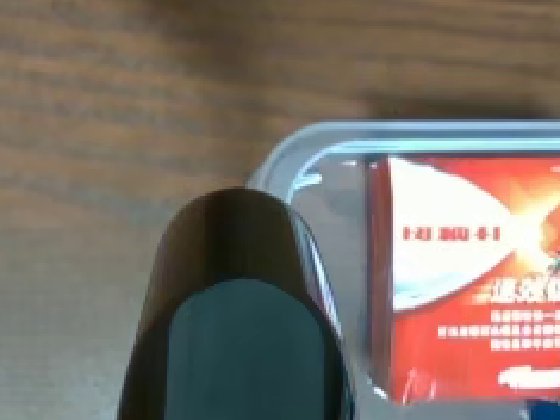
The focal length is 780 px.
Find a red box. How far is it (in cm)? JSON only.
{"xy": [473, 215], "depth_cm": 25.9}
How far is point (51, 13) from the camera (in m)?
0.273
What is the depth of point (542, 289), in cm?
26.4
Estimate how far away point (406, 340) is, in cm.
26.4
